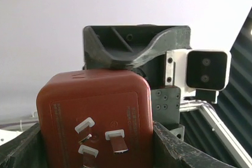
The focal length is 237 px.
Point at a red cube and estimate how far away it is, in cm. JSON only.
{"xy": [96, 126], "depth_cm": 12.0}
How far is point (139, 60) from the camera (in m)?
0.16
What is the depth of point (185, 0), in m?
0.71
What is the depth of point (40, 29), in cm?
66.7
